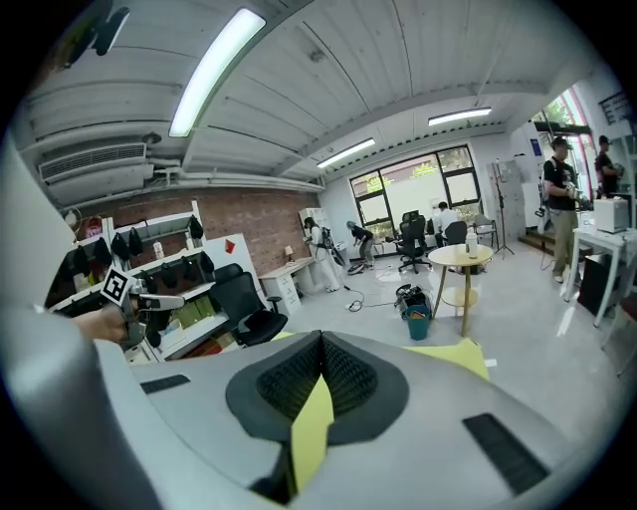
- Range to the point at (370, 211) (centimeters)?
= 712.5
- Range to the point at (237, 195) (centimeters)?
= 405.2
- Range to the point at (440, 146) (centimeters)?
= 447.4
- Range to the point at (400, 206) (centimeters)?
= 629.5
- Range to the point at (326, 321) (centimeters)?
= 313.2
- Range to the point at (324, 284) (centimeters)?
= 499.6
